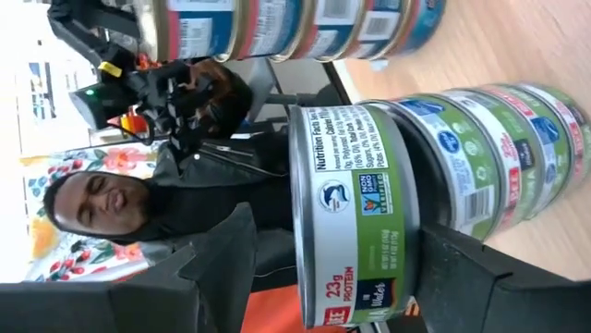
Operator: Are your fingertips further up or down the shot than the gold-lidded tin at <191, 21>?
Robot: down
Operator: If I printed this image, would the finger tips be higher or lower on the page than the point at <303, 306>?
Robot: higher
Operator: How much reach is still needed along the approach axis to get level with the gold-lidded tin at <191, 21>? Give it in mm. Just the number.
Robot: 74
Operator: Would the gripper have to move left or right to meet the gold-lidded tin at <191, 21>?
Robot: left
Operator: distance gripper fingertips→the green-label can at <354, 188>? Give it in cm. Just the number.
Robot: 2.4
